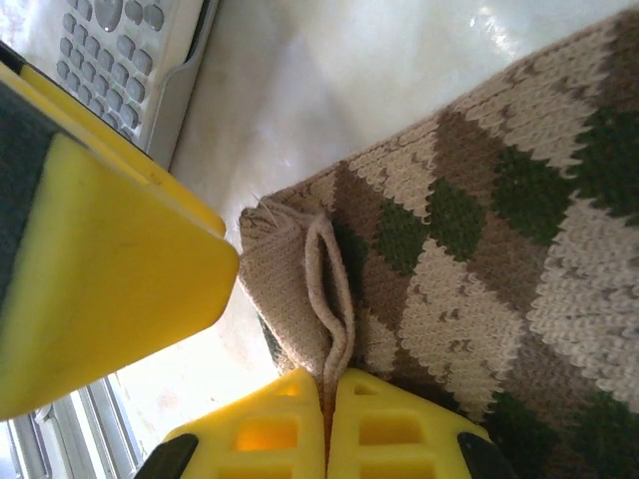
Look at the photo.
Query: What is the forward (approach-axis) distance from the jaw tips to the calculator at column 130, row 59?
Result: Around 7.5 cm
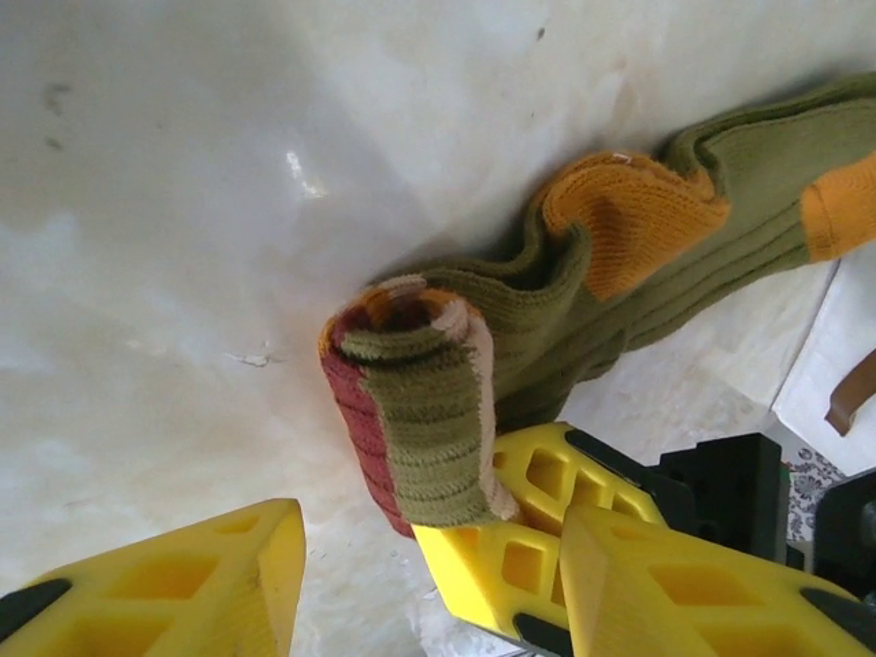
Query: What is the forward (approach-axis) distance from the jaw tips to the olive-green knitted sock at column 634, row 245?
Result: Around 6.7 cm
